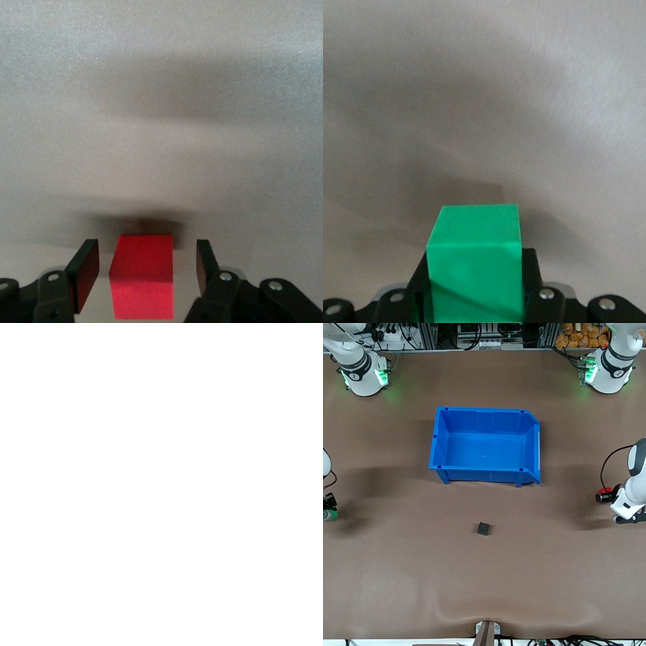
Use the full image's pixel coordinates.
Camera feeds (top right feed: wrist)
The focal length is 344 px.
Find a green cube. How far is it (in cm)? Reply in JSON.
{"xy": [474, 268], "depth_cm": 12.5}
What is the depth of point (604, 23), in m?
0.158
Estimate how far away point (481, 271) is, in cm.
12.5
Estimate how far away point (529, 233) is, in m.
0.177
